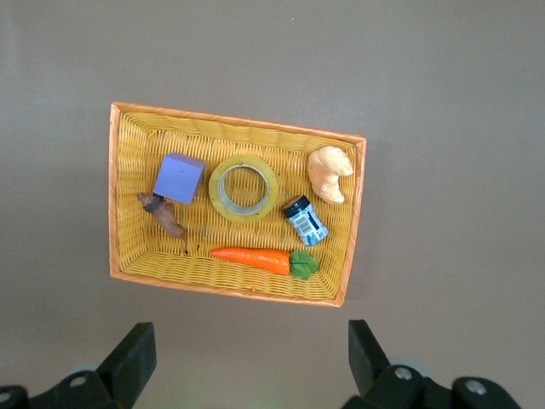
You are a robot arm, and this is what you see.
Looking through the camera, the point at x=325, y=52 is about 54.4 cm away.
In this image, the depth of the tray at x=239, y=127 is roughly 50.6 cm.
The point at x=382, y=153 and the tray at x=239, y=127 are 25.2 cm apart.
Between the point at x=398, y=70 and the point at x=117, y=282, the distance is 62.4 cm.
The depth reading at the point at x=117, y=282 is 61.2 cm.
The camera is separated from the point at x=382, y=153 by 57.2 cm.
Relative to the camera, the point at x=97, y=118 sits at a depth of 56.2 cm.
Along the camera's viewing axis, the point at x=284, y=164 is 57.1 cm out.
